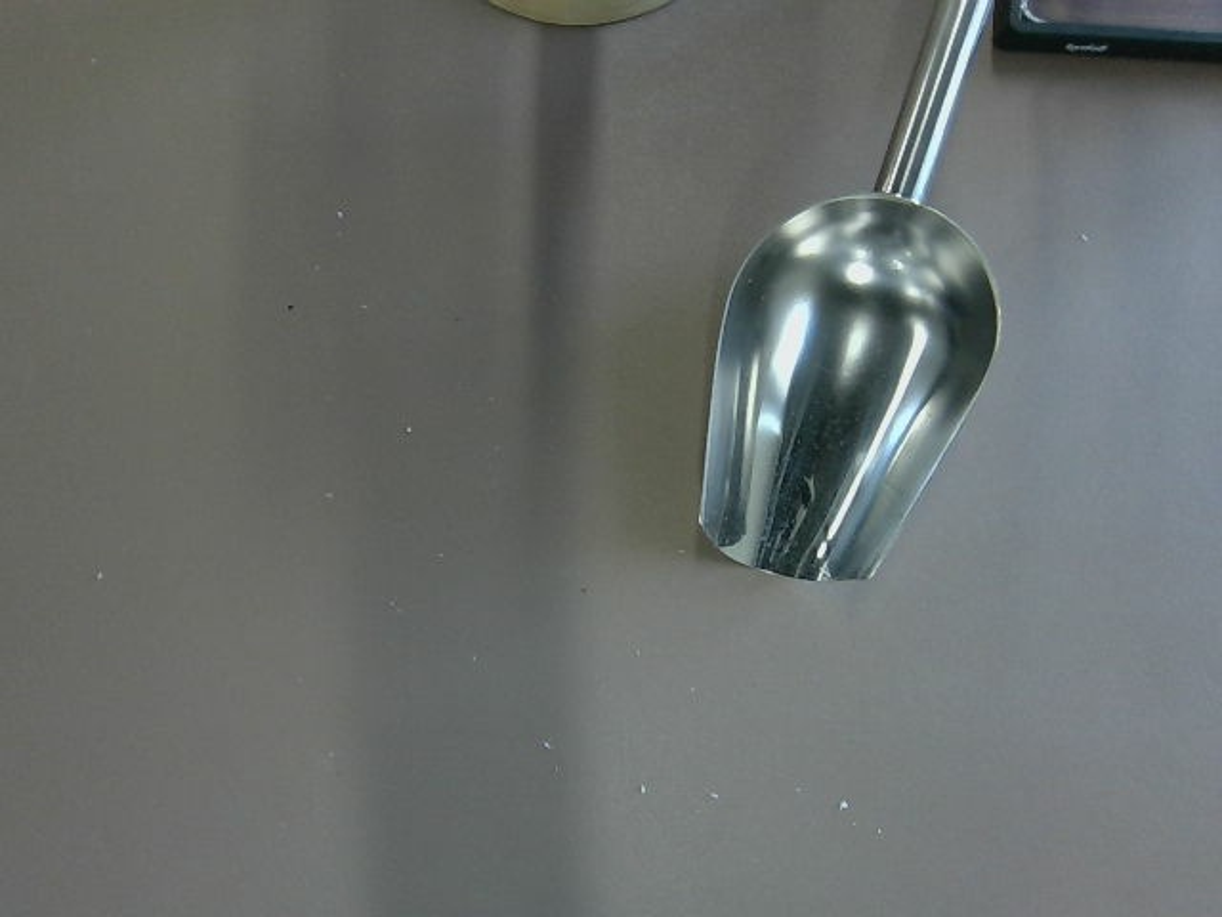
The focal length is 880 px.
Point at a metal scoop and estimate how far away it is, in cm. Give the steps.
Location: (848, 402)
Edge pixels: (764, 241), (998, 334)
Apparent size = √((998 - 764)² + (334 - 241)²) = 252 px
True size ≈ 8.9 cm
Distance = focal length · true size / apparent size = 880 · 8.9 / 252 = 31.1 cm
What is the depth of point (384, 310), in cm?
36.2
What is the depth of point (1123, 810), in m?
0.349
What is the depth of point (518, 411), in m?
0.359
